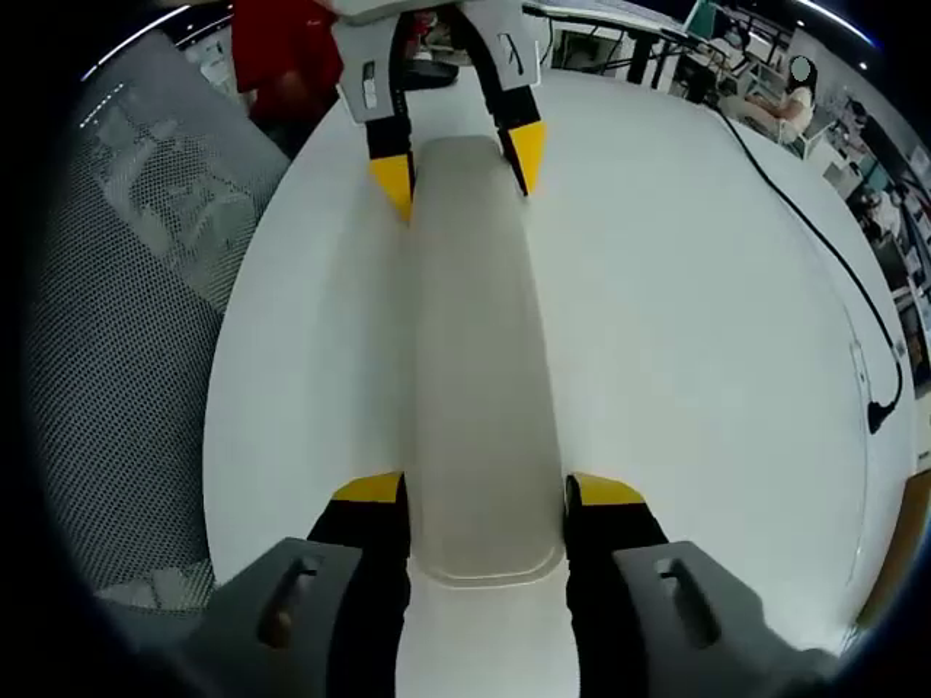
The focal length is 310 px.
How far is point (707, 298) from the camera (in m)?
0.155
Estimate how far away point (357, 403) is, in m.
0.136
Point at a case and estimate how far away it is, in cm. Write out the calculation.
Pixel: (473, 364)
Opposite edges: (415, 362), (546, 359)
Span in pixels = sqrt((546 - 415)**2 + (362 - 359)**2) = 131 px
Real span ~ 4.9 cm
Distance from the camera = focal length * real span / span in pixels = 310 * 4.9 / 131 = 11.6 cm
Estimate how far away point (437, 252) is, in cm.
12.7
